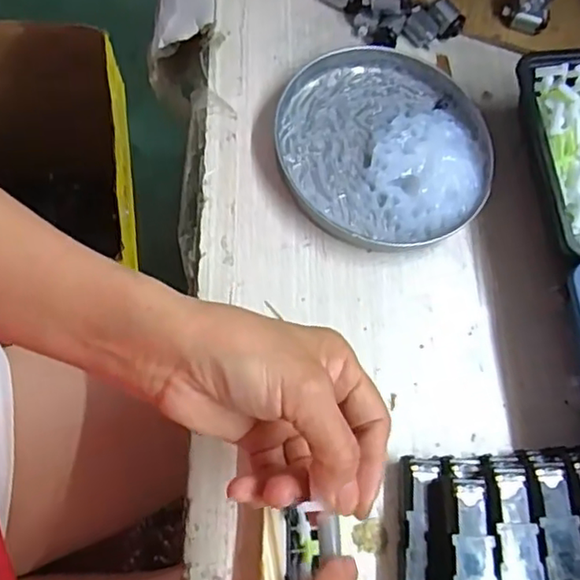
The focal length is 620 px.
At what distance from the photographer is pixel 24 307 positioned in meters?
0.26

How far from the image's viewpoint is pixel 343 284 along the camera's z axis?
0.39m

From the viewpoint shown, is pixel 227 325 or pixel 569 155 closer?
pixel 227 325

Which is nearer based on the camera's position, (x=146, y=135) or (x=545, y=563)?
(x=545, y=563)

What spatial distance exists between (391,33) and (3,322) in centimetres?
32.4

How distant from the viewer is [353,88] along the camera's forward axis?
1.416 feet

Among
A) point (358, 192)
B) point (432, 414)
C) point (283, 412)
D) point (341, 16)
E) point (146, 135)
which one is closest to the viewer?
point (283, 412)

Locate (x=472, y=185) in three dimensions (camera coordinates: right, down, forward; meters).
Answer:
(0.118, -0.068, 0.399)

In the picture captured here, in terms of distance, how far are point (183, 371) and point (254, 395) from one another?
0.03 metres

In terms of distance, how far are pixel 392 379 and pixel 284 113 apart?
0.615 ft

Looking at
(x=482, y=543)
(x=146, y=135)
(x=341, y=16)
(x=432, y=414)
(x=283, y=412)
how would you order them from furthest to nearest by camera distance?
(x=146, y=135) → (x=341, y=16) → (x=432, y=414) → (x=482, y=543) → (x=283, y=412)

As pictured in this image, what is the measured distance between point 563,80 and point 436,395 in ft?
0.72

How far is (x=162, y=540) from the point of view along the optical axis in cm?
51.7

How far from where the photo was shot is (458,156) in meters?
0.41

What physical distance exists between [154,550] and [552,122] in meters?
0.44

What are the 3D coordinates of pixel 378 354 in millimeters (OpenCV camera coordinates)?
(54, 39, 372)

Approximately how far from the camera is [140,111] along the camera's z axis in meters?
1.12

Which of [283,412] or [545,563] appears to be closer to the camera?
[283,412]

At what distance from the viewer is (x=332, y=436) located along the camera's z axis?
23.6 centimetres

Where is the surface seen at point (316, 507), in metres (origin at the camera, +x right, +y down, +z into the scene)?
(0.011, 0.087, 0.247)

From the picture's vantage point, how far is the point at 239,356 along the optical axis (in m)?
0.23

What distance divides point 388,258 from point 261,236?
0.271ft

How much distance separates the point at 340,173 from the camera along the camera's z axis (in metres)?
0.41
